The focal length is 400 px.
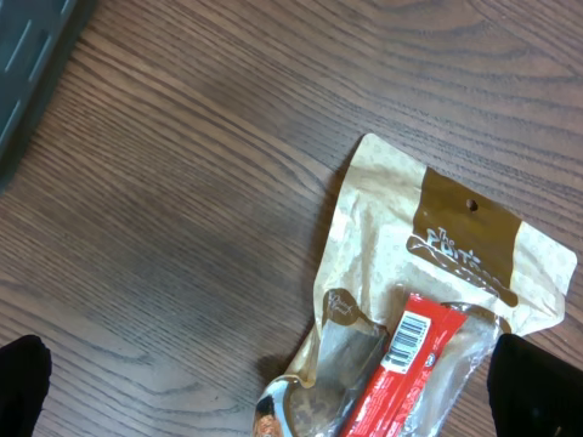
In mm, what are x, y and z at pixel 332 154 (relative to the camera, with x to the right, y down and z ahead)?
(24, -39, 247)

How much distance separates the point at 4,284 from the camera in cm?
24.0

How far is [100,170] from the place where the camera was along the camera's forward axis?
23.8 centimetres

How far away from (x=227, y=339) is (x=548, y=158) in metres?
0.231

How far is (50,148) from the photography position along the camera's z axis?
0.234 meters

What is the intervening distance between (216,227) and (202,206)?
0.052 ft

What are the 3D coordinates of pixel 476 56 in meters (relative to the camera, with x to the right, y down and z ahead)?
(0.111, -0.098, 0.247)

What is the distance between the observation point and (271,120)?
24.2cm

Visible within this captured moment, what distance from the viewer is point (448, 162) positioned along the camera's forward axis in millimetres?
252

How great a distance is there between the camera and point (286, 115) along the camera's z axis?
243 millimetres

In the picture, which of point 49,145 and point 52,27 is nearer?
point 52,27

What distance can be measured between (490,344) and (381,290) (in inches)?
2.66

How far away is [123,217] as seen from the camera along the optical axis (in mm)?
242

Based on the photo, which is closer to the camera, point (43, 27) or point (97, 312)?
point (43, 27)

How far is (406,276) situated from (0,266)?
0.252m

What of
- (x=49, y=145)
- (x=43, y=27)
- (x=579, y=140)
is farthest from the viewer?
(x=579, y=140)

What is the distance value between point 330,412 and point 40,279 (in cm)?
20.0

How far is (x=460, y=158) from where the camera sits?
25.2 cm

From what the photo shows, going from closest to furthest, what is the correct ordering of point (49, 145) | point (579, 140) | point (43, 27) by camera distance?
1. point (43, 27)
2. point (49, 145)
3. point (579, 140)

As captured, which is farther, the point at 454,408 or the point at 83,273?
the point at 454,408

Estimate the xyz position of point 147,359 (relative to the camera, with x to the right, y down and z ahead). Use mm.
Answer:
(-95, 93, 251)

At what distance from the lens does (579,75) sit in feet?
0.828
